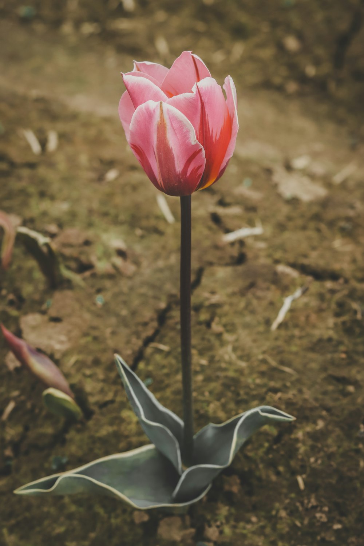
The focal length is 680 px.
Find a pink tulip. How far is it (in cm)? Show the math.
Position in the image: (179, 123)
Endpoints: (160, 64), (198, 189)
Span in pixels = sqrt((198 - 160)^2 + (189 - 64)^2) = 131 px
Real span: about 5.2 cm
Distance = focal length * real span / span in pixels = 680 * 5.2 / 131 = 27.0 cm
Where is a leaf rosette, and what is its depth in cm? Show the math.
Position in the image: (161, 455)
Endpoints: (17, 492), (292, 418)
Span in pixels = sqrt((292 - 17)^2 + (492 - 418)^2) = 285 px
Real span: about 14.1 cm
Distance = focal length * real span / span in pixels = 680 * 14.1 / 285 = 33.6 cm
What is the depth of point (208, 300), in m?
0.454
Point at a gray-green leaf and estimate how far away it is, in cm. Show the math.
Position in the image: (117, 479)
Endpoints: (16, 491), (207, 487)
Span in pixels = sqrt((207 - 16)^2 + (491 - 487)^2) = 191 px
Real span: about 9.5 cm
Distance = focal length * real span / span in pixels = 680 * 9.5 / 191 = 33.8 cm
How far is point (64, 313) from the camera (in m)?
0.443
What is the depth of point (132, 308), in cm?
44.8
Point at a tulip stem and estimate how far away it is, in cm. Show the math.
Position in the image: (186, 326)
Endpoints: (186, 195), (188, 464)
Span in pixels = sqrt((188 - 186)^2 + (464 - 195)^2) = 269 px
Real span: about 12.2 cm
Distance = focal length * real span / span in pixels = 680 * 12.2 / 269 = 30.8 cm
